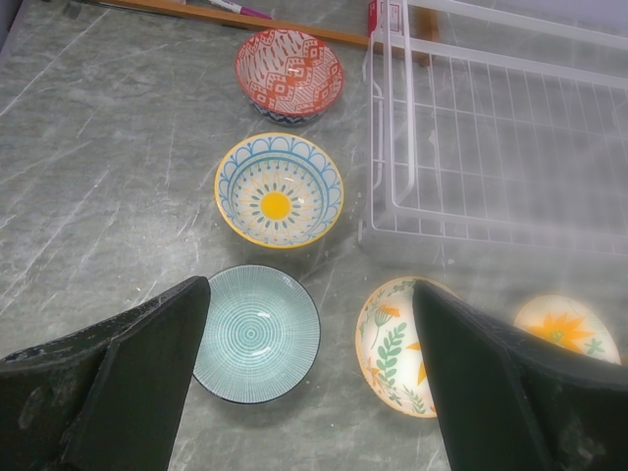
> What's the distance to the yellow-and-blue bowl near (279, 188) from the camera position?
41.3 cm
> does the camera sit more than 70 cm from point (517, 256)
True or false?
false
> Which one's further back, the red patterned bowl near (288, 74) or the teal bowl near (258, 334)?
the red patterned bowl
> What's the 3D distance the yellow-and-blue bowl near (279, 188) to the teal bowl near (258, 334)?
15.4 cm
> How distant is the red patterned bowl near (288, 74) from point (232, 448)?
40.4 cm
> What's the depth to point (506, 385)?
7.5 cm
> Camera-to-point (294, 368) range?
32.2 cm
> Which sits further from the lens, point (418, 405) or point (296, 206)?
point (296, 206)
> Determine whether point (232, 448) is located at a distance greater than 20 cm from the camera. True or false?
true
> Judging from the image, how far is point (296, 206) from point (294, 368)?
16.8 cm
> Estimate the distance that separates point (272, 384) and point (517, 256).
32.6 cm
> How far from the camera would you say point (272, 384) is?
31.7 cm
